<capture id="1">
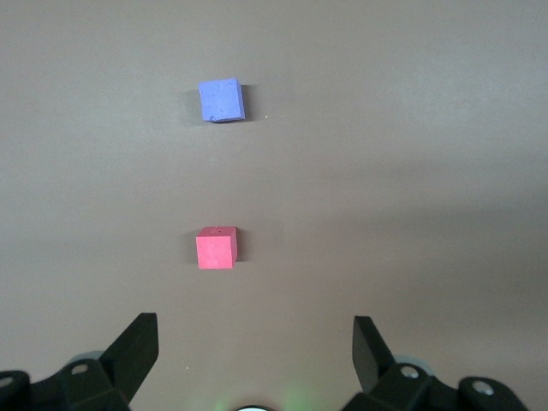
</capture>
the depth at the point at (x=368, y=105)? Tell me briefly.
Estimated at 56.8 centimeters.
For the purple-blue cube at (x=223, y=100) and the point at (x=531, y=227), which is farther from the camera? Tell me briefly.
The point at (x=531, y=227), it's more distant.
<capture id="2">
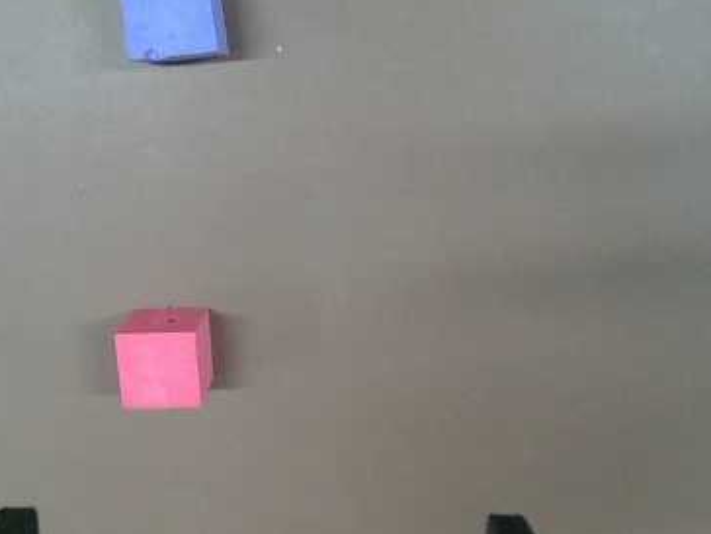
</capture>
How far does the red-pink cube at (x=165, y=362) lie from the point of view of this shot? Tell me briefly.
The camera is 54.7 centimeters from the red-pink cube at (x=165, y=362).
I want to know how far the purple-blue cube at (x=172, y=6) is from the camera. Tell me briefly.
About 48.9 centimeters.
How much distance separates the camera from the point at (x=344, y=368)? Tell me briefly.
Its depth is about 61.4 centimeters.
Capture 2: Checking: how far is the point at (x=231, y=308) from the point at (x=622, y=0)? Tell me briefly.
Close to 36.9 centimeters.
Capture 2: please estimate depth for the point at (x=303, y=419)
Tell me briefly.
About 62.3 centimeters.
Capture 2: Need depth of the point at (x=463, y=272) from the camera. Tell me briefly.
59.9 centimeters, roughly.
